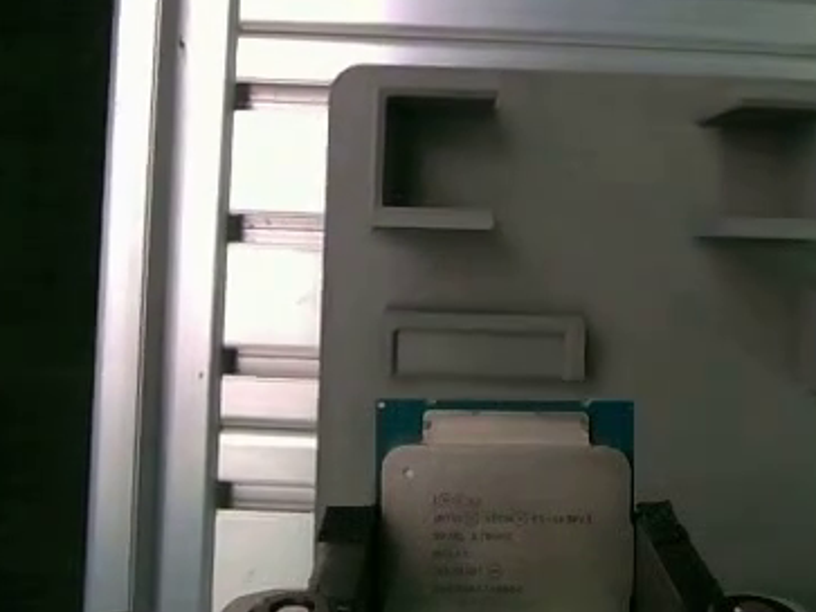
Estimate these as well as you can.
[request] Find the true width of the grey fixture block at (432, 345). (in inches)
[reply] It measures about 0.7 in.
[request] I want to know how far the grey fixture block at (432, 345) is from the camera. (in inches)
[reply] Depth: 9.9 in.
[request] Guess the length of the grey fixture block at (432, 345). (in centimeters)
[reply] 5.5 cm.
